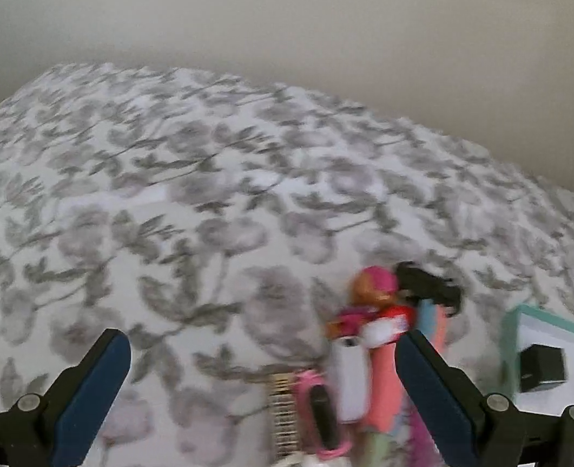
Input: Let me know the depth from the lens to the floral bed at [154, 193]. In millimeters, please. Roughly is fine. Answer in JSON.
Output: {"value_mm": 335}
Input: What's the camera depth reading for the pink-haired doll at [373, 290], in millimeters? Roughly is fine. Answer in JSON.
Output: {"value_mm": 261}
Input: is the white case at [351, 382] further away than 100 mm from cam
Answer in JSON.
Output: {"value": true}
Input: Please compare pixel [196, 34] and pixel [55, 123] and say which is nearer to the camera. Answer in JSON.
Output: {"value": "pixel [55, 123]"}
